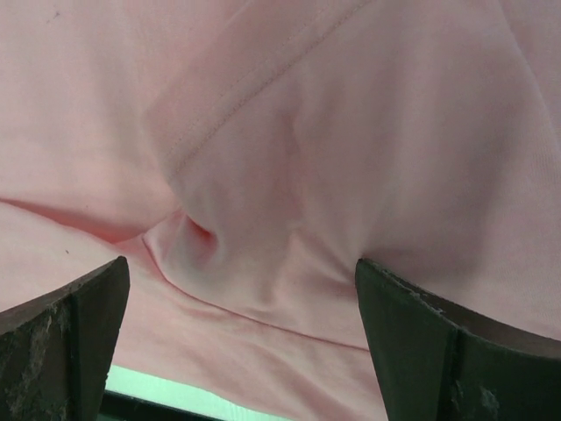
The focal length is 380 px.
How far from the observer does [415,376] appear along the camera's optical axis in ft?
0.327

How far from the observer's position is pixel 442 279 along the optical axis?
14.3 cm

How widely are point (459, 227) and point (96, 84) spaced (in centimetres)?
15.5

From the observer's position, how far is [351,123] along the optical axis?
0.133 meters

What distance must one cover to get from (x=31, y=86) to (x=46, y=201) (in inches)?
2.40

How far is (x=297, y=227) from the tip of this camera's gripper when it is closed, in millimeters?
27

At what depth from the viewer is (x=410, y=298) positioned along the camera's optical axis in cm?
10.4

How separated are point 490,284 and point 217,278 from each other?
0.105 metres

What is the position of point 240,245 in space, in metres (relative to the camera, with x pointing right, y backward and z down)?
(-0.017, -0.157, 0.014)

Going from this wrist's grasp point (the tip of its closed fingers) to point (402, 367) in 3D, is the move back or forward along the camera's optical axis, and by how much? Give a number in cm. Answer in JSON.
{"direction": "back", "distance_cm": 4.1}

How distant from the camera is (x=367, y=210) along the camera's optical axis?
14.0 centimetres

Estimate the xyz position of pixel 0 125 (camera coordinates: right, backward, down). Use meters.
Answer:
(-0.146, -0.185, -0.044)

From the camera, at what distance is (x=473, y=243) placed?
0.135 m

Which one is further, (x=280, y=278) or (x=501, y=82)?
(x=280, y=278)

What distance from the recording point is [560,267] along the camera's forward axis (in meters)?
0.129

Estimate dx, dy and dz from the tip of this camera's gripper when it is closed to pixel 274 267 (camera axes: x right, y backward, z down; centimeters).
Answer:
(1.3, -1.3, 0.3)

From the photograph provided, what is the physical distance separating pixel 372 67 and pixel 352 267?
2.88 inches

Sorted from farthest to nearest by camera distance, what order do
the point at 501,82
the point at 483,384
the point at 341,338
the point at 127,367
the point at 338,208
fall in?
the point at 127,367 > the point at 341,338 > the point at 338,208 > the point at 501,82 > the point at 483,384

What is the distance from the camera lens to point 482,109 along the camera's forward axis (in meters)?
0.119

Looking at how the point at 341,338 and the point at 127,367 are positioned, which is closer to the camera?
the point at 341,338

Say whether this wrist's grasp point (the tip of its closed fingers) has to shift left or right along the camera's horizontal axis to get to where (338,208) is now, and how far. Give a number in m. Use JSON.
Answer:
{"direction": "right", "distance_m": 0.037}

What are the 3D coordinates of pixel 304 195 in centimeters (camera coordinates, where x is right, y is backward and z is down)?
(0.9, -14.7, -0.6)

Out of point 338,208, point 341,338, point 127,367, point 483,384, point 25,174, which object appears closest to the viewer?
point 483,384

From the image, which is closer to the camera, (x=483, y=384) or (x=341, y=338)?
(x=483, y=384)

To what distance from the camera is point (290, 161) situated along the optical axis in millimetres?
144

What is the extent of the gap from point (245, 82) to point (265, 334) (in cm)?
11.2

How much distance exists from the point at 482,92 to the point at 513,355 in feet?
0.271
